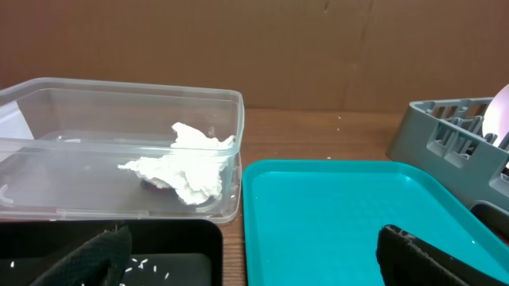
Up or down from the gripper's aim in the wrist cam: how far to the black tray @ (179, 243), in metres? 0.134 down
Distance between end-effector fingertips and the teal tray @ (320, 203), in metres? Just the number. 0.274
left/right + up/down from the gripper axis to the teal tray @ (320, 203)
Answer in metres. 0.089 right, 0.155 down
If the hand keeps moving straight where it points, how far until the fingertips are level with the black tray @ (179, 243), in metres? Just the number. 0.120
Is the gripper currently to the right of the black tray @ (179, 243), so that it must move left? Yes
